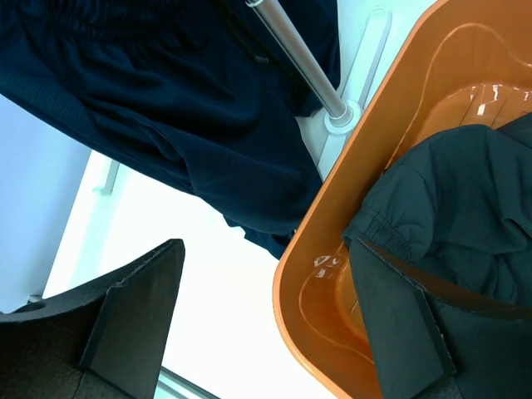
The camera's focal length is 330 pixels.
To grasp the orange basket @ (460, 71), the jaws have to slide right.
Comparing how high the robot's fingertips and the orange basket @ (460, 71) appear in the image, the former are lower.
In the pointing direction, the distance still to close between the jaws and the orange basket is 27.5 centimeters.
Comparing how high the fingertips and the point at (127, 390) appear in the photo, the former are higher.
